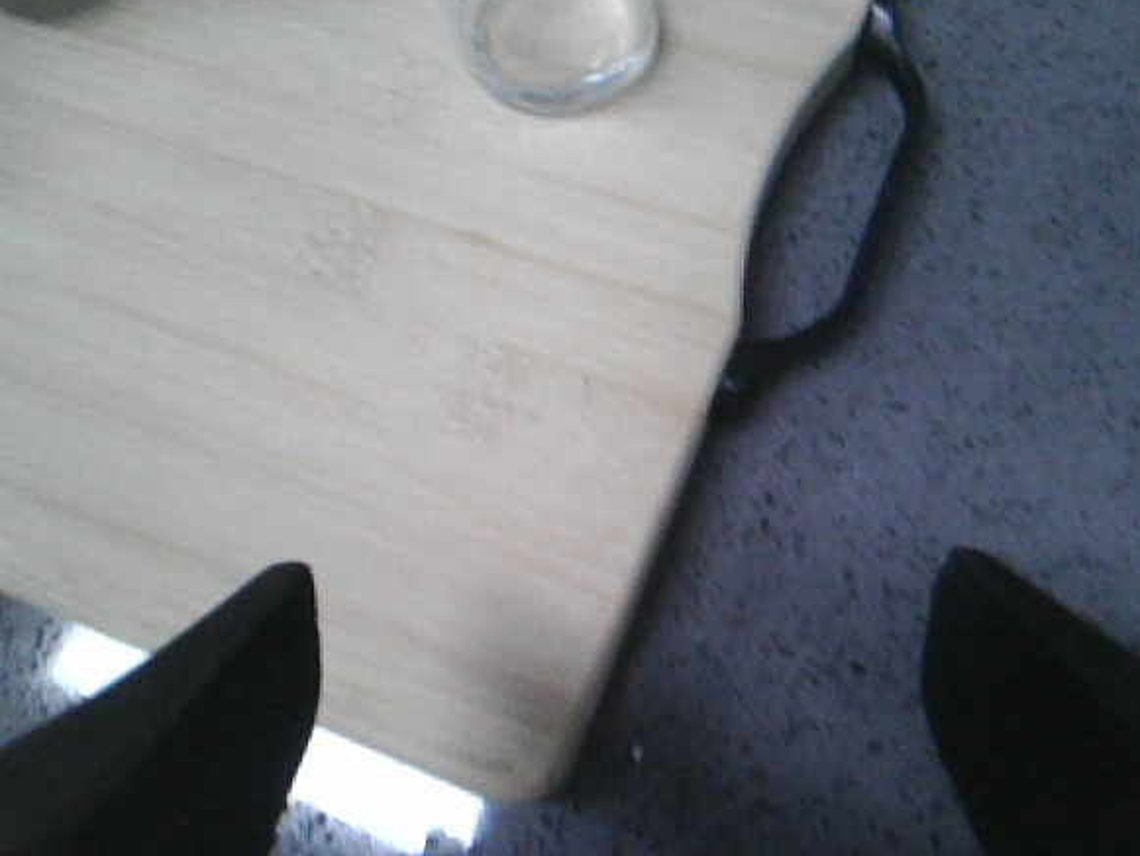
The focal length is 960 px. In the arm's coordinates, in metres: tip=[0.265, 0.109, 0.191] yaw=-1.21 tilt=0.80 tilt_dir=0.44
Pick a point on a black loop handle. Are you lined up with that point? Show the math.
Black loop handle: at (756, 360)
Where the gripper would land if lowered vertically: (673, 693)
Error right in the picture ≈ 0.020 m
Error up in the picture ≈ 0.060 m
Picture right, in the arm's axes = (cos(yaw), sin(yaw)) = (cos(-1.21), sin(-1.21)) = (0.353, -0.936)
Picture up, in the arm's axes = (-sin(yaw), cos(yaw)) = (0.936, 0.353)
Move = error right * picture right + error up * picture up = 0.020 * (0.353, -0.936) + 0.060 * (0.936, 0.353) = (0.063, 0.002) m
Target = tip + move = (0.265, 0.109) + (0.063, 0.002) = (0.328, 0.111) m
Distance to move = sqrt(0.063^2 + 0.002^2) = 0.063 m
Lined up (within 0.02 m)? 0.063 >= 0.02, so no
